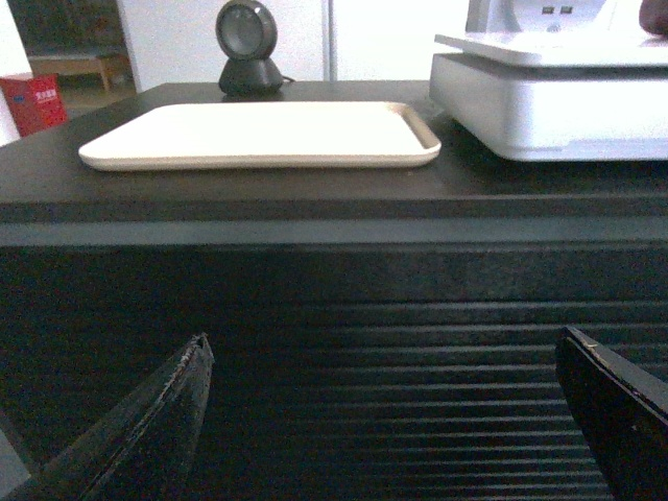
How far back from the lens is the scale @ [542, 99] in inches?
11.3 in
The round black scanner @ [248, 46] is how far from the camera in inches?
25.6 in
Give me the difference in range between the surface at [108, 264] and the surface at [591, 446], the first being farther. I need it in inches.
8.7 in
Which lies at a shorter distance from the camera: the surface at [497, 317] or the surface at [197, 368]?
the surface at [197, 368]
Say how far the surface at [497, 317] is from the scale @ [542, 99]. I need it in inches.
6.4 in
